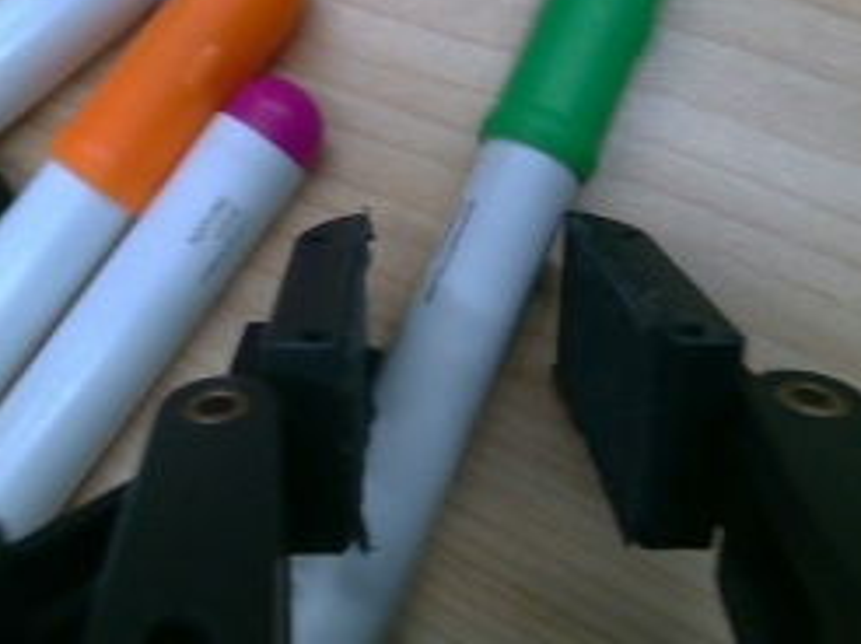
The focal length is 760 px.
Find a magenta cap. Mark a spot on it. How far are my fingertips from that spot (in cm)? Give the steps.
Where the fingertips would meet: pixel (461, 268), depth ≈ 11.2 cm
Magenta cap: pixel (274, 120), depth ≈ 10.7 cm
Forward = object depth - fingertip depth = 10.7 - 11.2 = -0.5 cm
Right of the fingertips ≈ -2.7 cm
Down from the fingertips ≈ -2.1 cm
Distance = √(forward² + right² + down²) = √((-0.5)² + (-2.7)² + (-2.1)²) = 3.5 cm
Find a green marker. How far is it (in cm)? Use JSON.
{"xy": [519, 176], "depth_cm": 10.7}
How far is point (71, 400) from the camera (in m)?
0.10
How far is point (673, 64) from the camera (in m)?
0.12
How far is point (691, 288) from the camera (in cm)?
7.5
